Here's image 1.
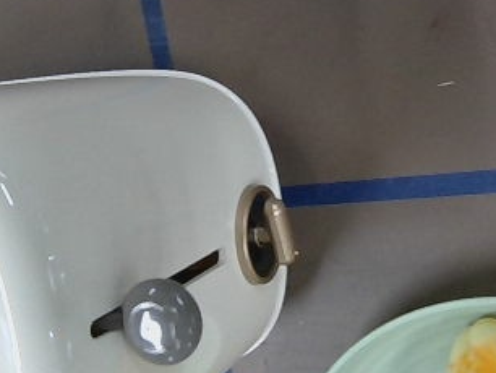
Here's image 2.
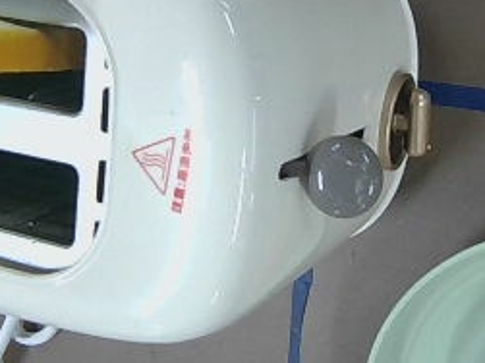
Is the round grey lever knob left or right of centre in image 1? left
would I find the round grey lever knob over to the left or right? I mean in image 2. right
